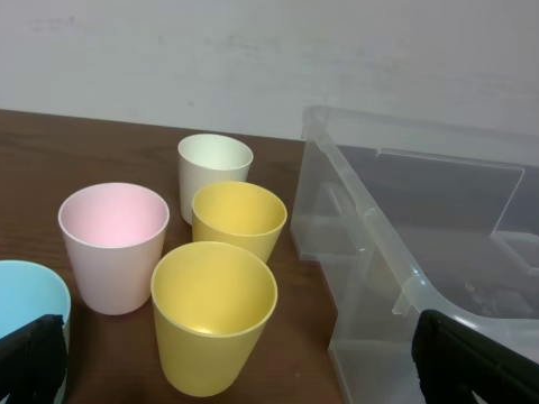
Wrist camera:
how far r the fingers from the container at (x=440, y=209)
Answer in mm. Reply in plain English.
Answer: The gap from the gripper tips to the container at (x=440, y=209) is around 432 mm.
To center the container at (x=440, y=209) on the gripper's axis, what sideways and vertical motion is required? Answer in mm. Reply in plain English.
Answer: To center the container at (x=440, y=209) on the tool axis, the gripper moves 254 mm right and 130 mm down.
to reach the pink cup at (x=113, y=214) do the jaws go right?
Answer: no
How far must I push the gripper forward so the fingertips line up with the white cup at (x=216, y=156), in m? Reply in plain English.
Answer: The gripper's remaining advance to be level with the white cup at (x=216, y=156) is 0.301 m.
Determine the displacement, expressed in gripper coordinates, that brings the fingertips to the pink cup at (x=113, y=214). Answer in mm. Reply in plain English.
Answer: In the end effector's own frame, reaching the pink cup at (x=113, y=214) takes a move of 95 mm left, 66 mm down and 189 mm forward.
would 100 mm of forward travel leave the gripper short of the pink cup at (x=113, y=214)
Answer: yes
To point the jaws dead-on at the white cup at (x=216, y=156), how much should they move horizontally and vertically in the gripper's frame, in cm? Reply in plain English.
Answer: The alignment correction needed for the white cup at (x=216, y=156) in the tool frame is 1.8 cm left and 5.5 cm down.
